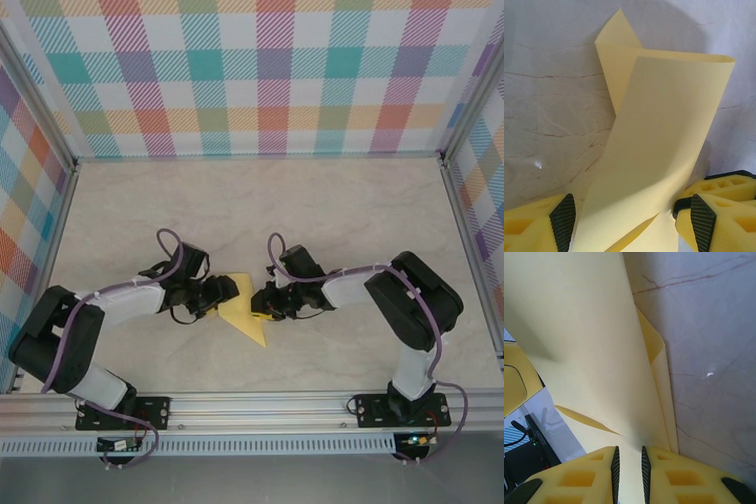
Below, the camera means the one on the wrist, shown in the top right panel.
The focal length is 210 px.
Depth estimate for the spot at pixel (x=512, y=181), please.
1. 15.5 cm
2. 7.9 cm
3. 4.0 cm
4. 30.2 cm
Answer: 2
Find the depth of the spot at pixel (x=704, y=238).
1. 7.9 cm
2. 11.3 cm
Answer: 1
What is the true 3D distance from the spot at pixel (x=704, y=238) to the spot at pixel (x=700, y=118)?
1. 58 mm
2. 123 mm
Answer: 1
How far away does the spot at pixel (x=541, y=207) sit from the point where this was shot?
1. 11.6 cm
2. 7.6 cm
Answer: 2
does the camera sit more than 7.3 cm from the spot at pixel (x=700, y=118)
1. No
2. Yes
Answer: 2
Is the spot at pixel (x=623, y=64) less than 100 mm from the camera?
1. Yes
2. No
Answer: 1
